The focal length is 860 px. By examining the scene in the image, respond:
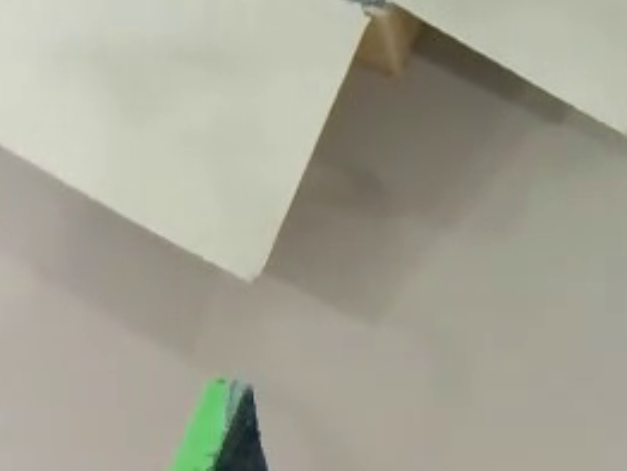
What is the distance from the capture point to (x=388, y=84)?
0.455 m

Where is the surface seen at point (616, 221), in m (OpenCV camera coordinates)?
(0.156, -0.007, 0.427)

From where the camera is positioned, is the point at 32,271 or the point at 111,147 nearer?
the point at 111,147

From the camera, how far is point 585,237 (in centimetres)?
42.9

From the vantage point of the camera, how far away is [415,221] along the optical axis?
445 millimetres

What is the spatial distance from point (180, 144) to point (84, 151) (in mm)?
51

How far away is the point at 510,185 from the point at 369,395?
132mm

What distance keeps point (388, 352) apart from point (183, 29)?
19.0 cm

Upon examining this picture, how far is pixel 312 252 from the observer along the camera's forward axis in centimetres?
45.2

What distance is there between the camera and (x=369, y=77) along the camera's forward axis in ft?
1.500

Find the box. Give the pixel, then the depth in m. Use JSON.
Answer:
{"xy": [87, 58], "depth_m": 0.394}

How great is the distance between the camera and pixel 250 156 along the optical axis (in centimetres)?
37.8

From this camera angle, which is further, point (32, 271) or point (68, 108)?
point (32, 271)

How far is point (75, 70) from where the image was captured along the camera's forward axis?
15.62 inches

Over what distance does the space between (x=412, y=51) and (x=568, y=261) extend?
14.0cm

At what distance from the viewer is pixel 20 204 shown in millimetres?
484

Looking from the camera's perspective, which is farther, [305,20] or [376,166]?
[376,166]

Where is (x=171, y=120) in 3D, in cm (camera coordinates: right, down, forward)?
(-6.5, -5.1, 38.6)
